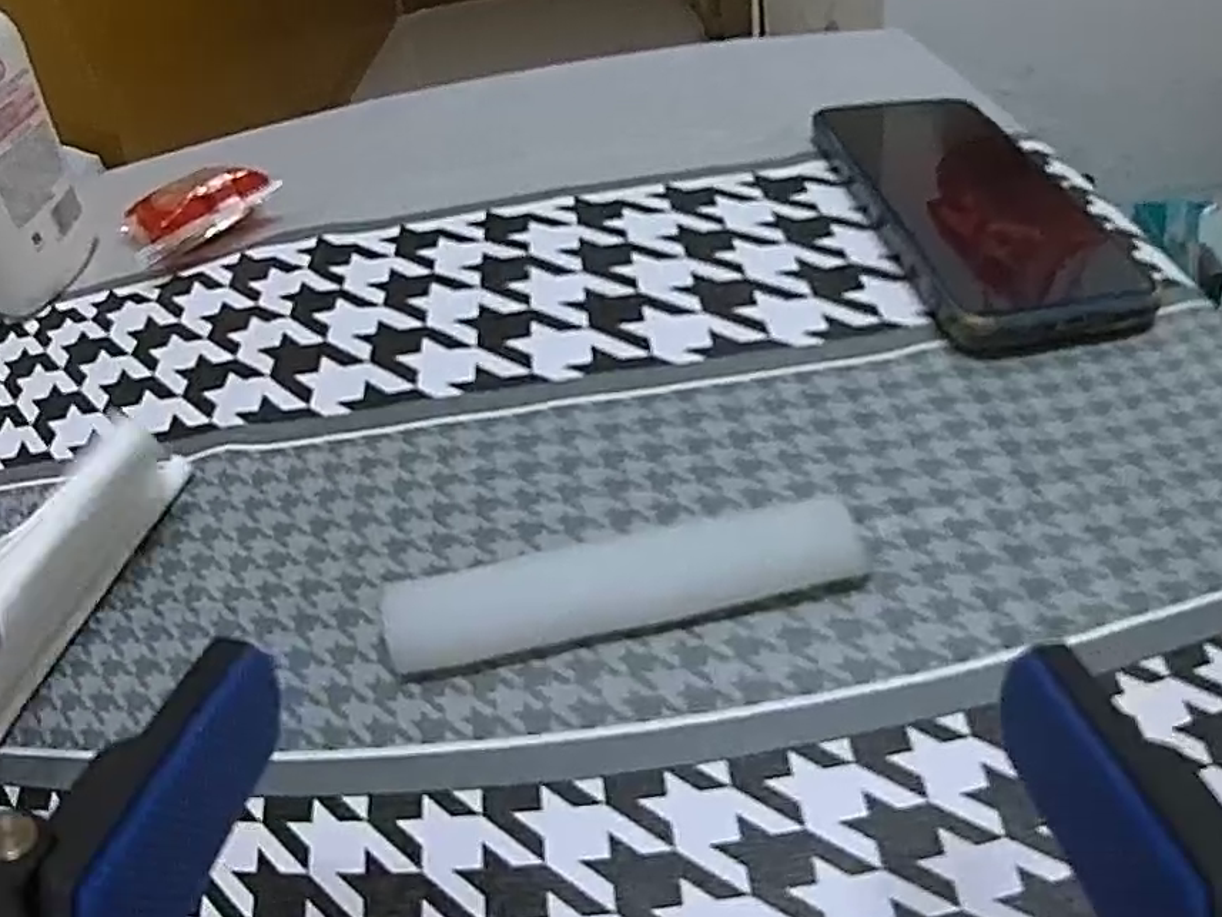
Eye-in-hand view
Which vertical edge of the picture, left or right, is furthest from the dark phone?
left

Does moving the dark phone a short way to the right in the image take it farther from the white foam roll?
yes

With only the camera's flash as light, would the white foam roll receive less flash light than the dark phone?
no

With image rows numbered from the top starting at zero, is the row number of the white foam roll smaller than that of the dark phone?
no

